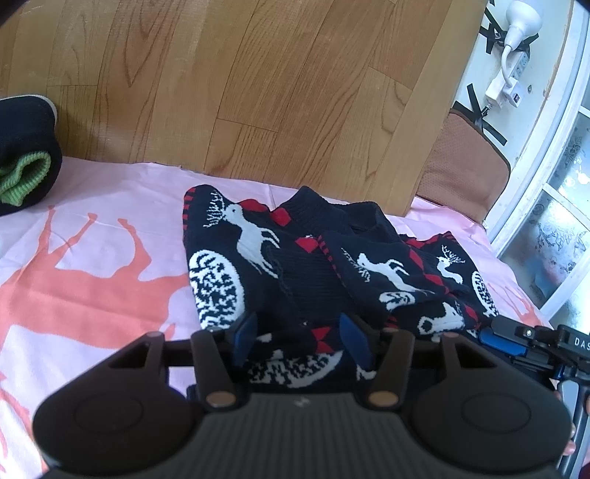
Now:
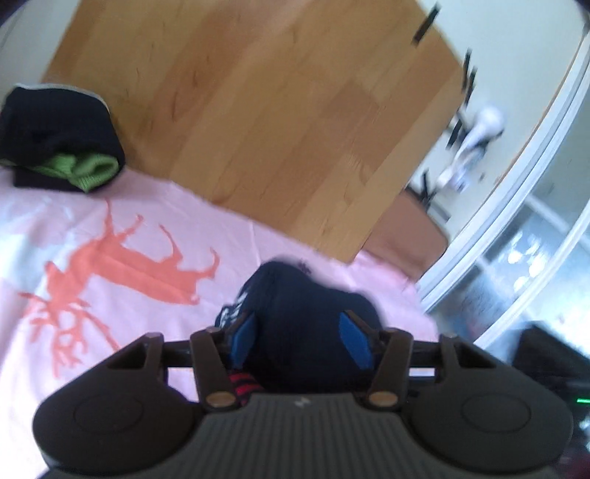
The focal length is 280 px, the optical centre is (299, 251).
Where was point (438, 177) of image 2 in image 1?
[486, 89]
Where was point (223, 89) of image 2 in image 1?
[181, 28]
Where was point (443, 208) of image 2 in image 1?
[497, 130]
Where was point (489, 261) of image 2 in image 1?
[557, 188]
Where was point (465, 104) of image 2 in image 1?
[491, 1]
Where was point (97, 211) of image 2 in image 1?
[34, 227]
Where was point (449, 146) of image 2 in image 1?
[489, 50]
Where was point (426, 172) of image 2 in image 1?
[471, 86]
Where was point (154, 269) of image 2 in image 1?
[101, 291]
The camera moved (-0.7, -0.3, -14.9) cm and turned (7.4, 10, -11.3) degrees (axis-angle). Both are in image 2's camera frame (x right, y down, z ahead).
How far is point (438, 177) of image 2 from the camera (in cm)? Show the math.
Match in image 1: (486, 89)
Lens distortion: too large to triangulate
Depth ≈ 64.7 cm
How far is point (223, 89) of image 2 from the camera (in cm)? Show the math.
Match in image 1: (181, 28)
Lens distortion: too large to triangulate
Depth ≈ 40.1 cm
